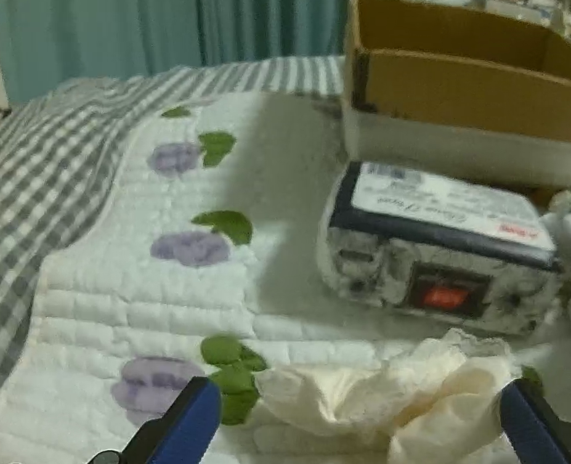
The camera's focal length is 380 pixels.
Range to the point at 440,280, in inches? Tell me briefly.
Measured from the camera, the point at 440,280 is 6.0 in away.
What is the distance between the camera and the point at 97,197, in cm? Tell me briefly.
The point at 97,197 appears at a camera distance of 25.5 cm.
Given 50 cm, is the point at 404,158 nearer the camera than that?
yes
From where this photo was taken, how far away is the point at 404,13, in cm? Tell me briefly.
The point at 404,13 appears at a camera distance of 31.4 cm.
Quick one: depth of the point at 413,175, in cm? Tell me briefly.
The distance between the lens and the point at 413,175 is 19.1 cm.
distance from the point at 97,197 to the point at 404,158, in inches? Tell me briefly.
The real-world distance between the point at 97,197 and the point at 404,158 is approximately 8.5 in.
